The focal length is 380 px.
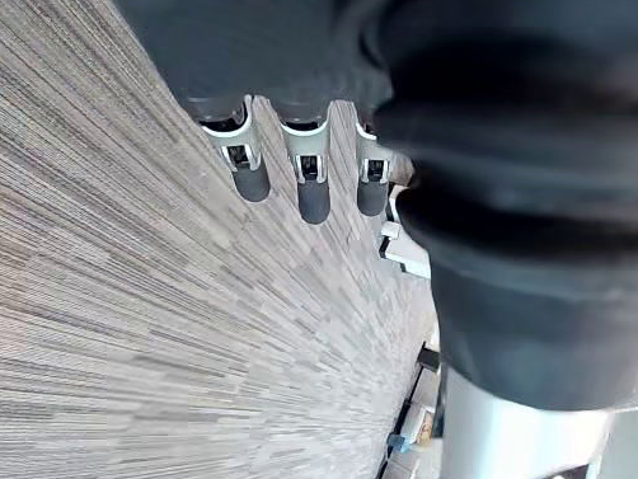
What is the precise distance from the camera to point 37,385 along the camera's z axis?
73.3 cm

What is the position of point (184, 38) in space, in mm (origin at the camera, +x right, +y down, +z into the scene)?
(-22, -34, 70)

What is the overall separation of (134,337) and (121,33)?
0.593 meters

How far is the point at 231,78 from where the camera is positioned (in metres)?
0.077

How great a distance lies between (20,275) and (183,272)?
33.5cm

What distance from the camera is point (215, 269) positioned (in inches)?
41.96

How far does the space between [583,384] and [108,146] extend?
2.633 ft

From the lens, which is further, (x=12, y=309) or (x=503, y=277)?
(x=12, y=309)

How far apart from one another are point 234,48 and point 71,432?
984 mm

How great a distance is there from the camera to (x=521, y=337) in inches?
2.43

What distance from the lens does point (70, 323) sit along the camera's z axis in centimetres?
75.8

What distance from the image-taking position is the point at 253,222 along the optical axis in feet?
3.810

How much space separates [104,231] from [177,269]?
8.15 inches

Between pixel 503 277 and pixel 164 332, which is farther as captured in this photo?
pixel 164 332

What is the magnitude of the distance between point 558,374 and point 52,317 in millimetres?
843

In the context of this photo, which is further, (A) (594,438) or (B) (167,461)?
(B) (167,461)

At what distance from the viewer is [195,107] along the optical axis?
0.094 m

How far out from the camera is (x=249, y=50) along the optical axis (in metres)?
0.070

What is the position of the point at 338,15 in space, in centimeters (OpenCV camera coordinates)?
(0.3, -3.2, 5.7)

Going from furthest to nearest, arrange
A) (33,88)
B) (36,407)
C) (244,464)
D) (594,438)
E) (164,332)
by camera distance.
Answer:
(244,464) → (164,332) → (36,407) → (33,88) → (594,438)

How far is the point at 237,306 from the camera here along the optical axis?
1.188 m

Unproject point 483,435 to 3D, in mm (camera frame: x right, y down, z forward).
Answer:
(42, 50, 91)

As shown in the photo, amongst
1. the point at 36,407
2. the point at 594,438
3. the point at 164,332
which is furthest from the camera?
the point at 164,332
